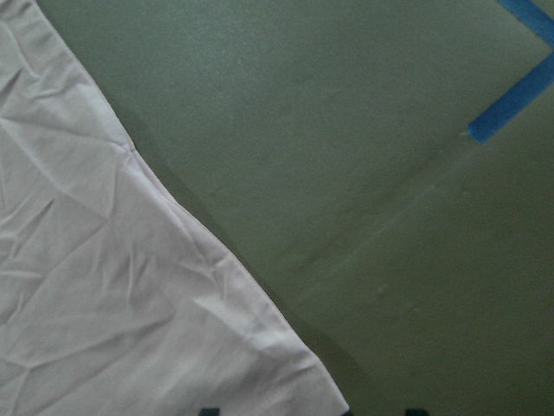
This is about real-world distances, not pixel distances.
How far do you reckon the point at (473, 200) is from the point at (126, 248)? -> ~154 mm.
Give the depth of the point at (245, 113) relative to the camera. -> ~190 mm.
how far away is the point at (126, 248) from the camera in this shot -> ~183 mm.
